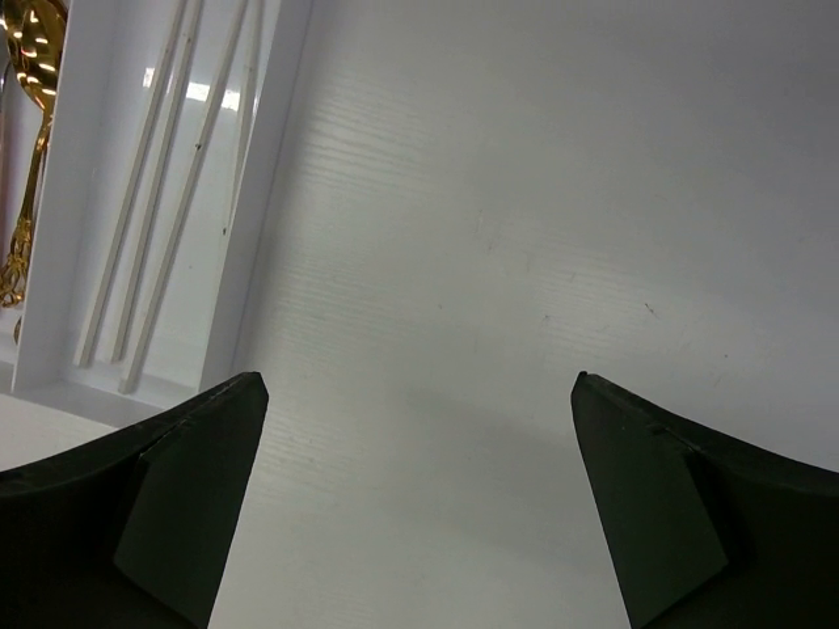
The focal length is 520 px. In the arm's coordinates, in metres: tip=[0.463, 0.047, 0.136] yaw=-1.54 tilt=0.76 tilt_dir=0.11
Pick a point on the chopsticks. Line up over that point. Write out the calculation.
Chopsticks: pixel (157, 197)
Going straight down, the gripper lands at: (437, 327)
Gap right in the picture ≈ -0.154 m
Gap up in the picture ≈ 0.072 m
Picture right, in the arm's axes = (cos(yaw), sin(yaw)) = (cos(-1.54), sin(-1.54)) = (0.031, -1.000)
Picture up, in the arm's axes = (-sin(yaw), cos(yaw)) = (1.000, 0.031)
Move = gap right × picture right + gap up × picture up = -0.154 × (0.031, -1.000) + 0.072 × (1.000, 0.031) = (0.067, 0.156) m
Target = tip + move = (0.463, 0.047) + (0.067, 0.156) = (0.530, 0.203) m
Distance to move = √(0.067² + 0.156²) = 0.170 m
Already lined up (within 0.02 m)? 0.170 ≥ 0.02, so no
